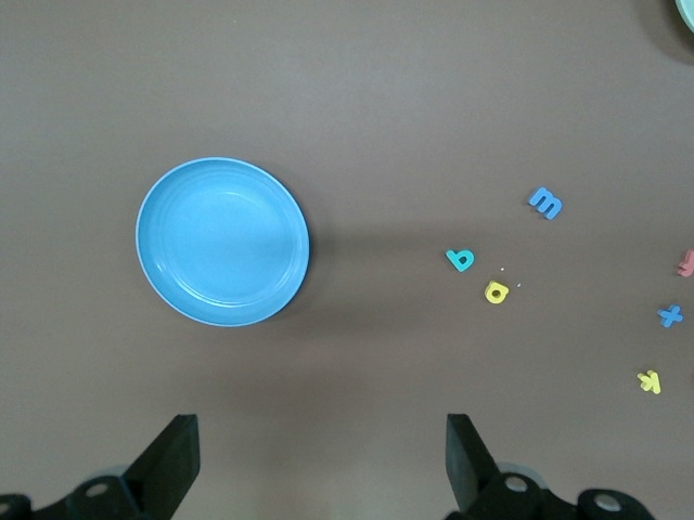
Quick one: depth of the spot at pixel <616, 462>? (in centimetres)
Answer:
58.7
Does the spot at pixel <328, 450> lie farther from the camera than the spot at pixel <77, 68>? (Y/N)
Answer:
Y
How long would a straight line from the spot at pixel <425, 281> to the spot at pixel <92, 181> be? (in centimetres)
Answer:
41.0
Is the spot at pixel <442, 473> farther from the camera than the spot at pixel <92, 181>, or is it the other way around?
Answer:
spot at pixel <442, 473>
